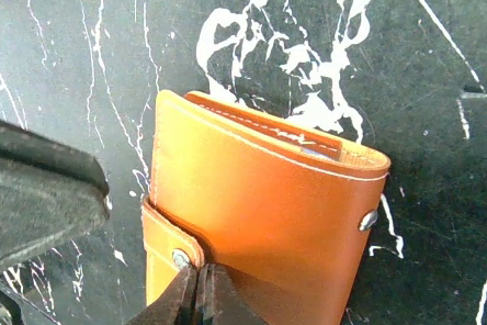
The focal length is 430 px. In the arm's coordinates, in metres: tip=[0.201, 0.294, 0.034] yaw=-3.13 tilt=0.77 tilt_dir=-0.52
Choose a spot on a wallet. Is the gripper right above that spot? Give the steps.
Wallet: pixel (270, 198)
Spot straight below the gripper: (236, 247)
Offset right in the image ≈ 0.024 m
Offset up in the image ≈ 0.036 m
Image right, in the arm's axes = (cos(yaw), sin(yaw)) = (cos(-3.13), sin(-3.13)) = (-1.000, -0.012)
Image up, in the arm's axes = (-sin(yaw), cos(yaw)) = (0.012, -1.000)
Move = offset right × image right + offset up × image up = 0.024 × (-1.000, -0.012) + 0.036 × (0.012, -1.000) = (-0.024, -0.036) m
Goal = tip + move = (0.201, 0.294) + (-0.024, -0.036) = (0.177, 0.258) m
Distance to move = √((-0.024)² + (-0.036)²) = 0.043 m
Lined up (within 0.02 m)? 0.043 ≥ 0.02, so no
